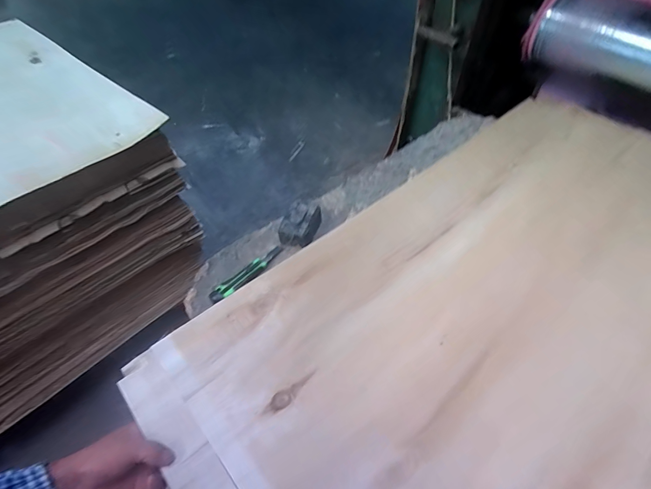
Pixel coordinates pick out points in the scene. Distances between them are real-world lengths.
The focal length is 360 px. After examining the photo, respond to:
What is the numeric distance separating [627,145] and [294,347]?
0.953 metres

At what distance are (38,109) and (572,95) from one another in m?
1.739

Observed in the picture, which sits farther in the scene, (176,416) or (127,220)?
(127,220)

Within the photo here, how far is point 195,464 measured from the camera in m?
0.418

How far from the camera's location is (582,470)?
0.461 m

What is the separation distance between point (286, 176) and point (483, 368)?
1709 millimetres

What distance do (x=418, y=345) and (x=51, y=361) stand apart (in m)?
1.151

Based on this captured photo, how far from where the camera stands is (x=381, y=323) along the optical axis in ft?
1.922

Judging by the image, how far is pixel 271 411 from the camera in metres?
0.470

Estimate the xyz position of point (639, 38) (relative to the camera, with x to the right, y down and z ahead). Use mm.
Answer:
(805, -529, 919)

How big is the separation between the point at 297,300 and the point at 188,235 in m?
0.812

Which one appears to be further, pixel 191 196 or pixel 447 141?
pixel 191 196

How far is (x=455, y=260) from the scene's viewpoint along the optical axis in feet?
2.280

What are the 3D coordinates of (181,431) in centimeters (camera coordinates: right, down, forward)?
(-17.6, 22.8, 43.8)

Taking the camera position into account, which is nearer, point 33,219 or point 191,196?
point 33,219

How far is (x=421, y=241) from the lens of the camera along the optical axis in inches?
28.50

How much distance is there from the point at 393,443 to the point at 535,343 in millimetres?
286

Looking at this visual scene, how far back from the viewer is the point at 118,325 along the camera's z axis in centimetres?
124.7

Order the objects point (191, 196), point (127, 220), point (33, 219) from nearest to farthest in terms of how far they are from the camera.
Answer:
point (33, 219) < point (127, 220) < point (191, 196)

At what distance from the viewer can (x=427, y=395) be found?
1.670ft

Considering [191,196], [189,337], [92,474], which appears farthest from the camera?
[191,196]

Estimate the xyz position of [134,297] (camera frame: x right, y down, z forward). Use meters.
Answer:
(-0.663, 0.183, 1.242)

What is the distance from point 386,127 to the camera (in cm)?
232.7
